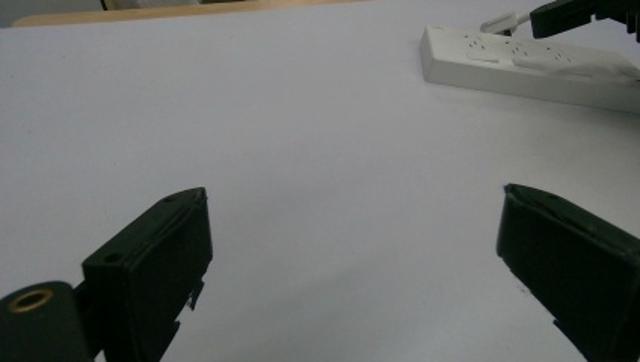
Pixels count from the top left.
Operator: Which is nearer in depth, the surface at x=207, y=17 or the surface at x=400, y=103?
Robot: surface at x=400, y=103
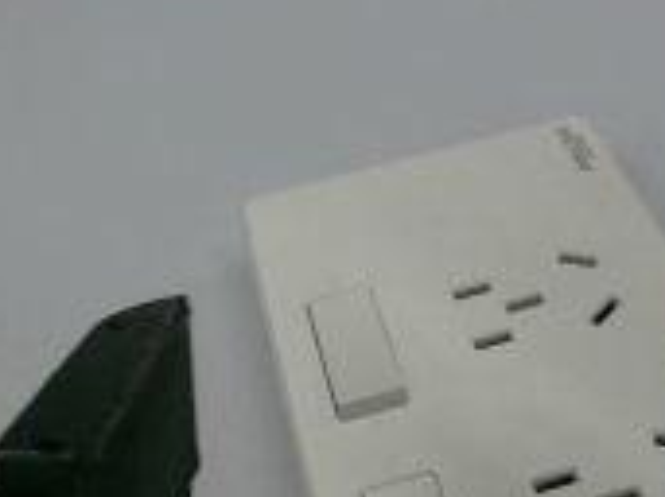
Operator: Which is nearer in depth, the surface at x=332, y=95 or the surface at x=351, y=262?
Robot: surface at x=351, y=262
